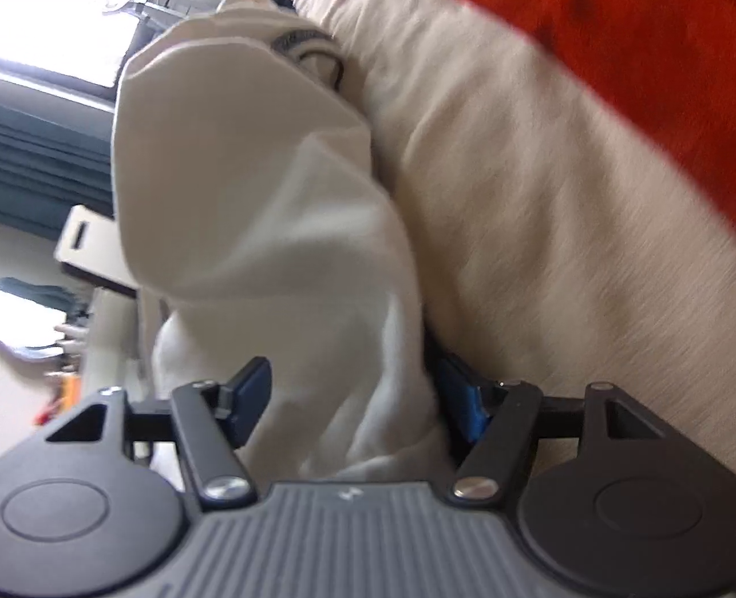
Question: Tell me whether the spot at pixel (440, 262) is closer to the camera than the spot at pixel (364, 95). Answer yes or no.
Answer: yes

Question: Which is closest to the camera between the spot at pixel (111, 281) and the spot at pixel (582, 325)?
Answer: the spot at pixel (582, 325)

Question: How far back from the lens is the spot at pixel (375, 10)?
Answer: approx. 10.6 in

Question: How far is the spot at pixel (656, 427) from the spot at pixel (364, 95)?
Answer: approx. 9.9 in

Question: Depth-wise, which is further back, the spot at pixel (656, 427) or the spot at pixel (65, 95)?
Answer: the spot at pixel (65, 95)

